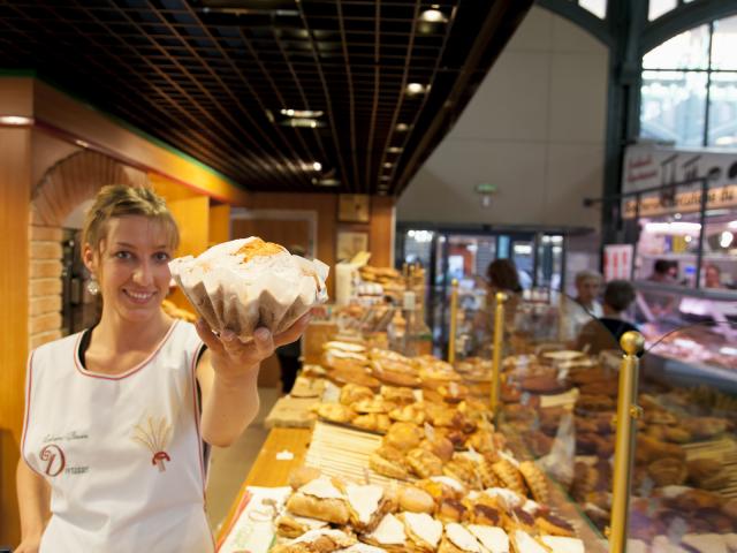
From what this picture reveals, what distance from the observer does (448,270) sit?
9.93m

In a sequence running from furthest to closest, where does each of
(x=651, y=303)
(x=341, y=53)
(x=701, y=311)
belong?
(x=651, y=303)
(x=701, y=311)
(x=341, y=53)

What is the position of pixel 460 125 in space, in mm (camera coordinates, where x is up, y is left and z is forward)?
(2865, -1732, 11000)

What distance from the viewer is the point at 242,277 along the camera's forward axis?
2.42ft

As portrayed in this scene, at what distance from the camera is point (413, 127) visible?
3717 millimetres

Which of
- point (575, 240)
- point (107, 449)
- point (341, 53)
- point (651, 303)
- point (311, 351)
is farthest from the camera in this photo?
point (575, 240)

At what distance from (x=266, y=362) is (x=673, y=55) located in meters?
9.20

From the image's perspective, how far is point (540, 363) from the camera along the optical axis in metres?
2.51

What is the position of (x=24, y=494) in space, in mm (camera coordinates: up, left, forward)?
(-493, 777, 1314)

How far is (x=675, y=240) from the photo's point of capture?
777cm

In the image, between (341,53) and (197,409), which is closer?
(197,409)

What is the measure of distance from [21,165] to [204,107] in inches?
40.2

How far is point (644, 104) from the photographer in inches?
440

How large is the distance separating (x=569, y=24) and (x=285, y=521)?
11.7 m

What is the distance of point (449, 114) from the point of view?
3.15 meters

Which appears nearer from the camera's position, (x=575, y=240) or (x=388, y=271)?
(x=388, y=271)

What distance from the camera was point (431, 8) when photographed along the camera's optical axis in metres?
1.90

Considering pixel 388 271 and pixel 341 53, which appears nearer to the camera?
pixel 341 53

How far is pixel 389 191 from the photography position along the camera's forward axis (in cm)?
809

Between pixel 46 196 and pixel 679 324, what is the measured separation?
6.52 m

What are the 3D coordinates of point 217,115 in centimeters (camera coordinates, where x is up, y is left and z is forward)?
(98, 93, 356)

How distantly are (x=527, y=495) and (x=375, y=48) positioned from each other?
1.71 m

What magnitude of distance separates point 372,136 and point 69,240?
6.77 ft
